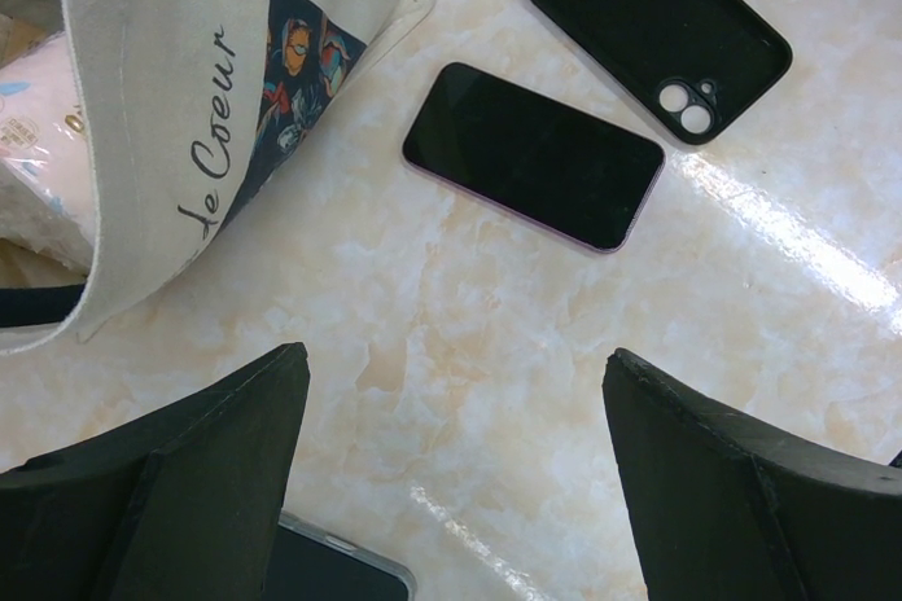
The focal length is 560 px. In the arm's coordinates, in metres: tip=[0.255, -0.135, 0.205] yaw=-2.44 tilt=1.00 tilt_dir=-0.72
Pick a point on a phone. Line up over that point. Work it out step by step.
Phone: pixel (515, 147)
Spot straight below the gripper: (519, 358)
Gap right in the picture: about -0.001 m
Gap up in the picture: about 0.126 m
Picture right, in the arm's axes = (cos(yaw), sin(yaw)) = (cos(-2.44), sin(-2.44)) = (-0.764, -0.645)
Picture up, in the arm's axes = (-sin(yaw), cos(yaw)) = (0.645, -0.764)
Move = gap right * picture right + gap up * picture up = -0.001 * (-0.764, -0.645) + 0.126 * (0.645, -0.764) = (0.082, -0.096) m
New position = tip + move = (0.255, -0.135) + (0.082, -0.096) = (0.337, -0.231) m
Length of the move = sqrt(0.082^2 + (-0.096)^2) = 0.126 m
Lined up before the move (within 0.02 m)? 0.126 >= 0.02, so no
